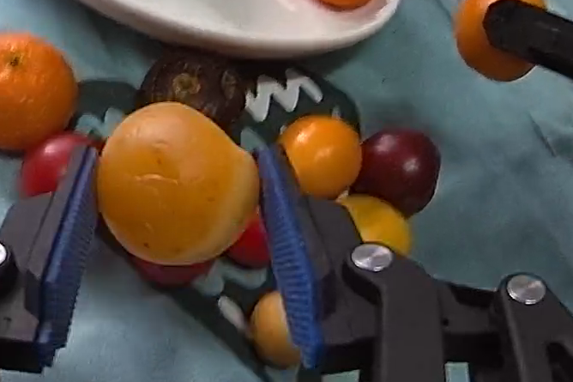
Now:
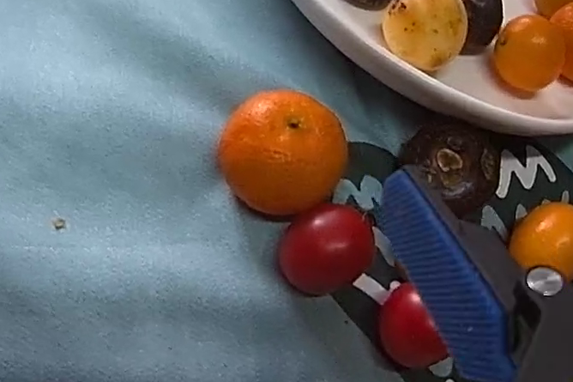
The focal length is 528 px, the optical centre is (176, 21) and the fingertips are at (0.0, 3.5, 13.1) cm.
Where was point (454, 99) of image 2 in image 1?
[194, 31]
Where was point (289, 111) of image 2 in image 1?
[9, 50]
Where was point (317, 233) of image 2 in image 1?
[49, 162]
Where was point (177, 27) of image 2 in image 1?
out of view
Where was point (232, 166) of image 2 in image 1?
out of view
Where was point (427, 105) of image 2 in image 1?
[166, 39]
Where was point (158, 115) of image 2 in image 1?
out of view
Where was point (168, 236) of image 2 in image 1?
out of view
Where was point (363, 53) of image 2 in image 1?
out of view
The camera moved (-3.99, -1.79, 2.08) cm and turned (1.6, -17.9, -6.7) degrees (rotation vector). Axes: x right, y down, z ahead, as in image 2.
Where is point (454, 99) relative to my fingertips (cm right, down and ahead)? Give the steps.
Match in image 1: (194, 31)
Lens distortion: too large to triangulate
Depth by eye ≈ 17.8 cm
Right of the camera ≈ 10.5 cm
Down from the camera ≈ 2.9 cm
From the fingertips = (right, down, depth) − fingertips = (10.5, 2.9, 17.8) − (0.0, 3.5, 13.1) = (10.5, -0.6, 4.7) cm
Between the fingers? no
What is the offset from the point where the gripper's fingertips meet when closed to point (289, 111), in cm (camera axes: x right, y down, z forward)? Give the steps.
Match in image 1: (9, 50)
Lens distortion: too large to triangulate
Depth by eye ≈ 17.2 cm
Right of the camera = (x − centre x) × depth / focal length = (289 − 176) × 17.2 / 528 = 3.7 cm
Down from the camera = (y − centre y) × depth / focal length = (111 − 21) × 17.2 / 528 = 2.9 cm
From the fingertips = (right, down, depth) − fingertips = (3.7, 2.9, 17.2) − (0.0, 3.5, 13.1) = (3.7, -0.6, 4.1) cm
Between the fingers? no
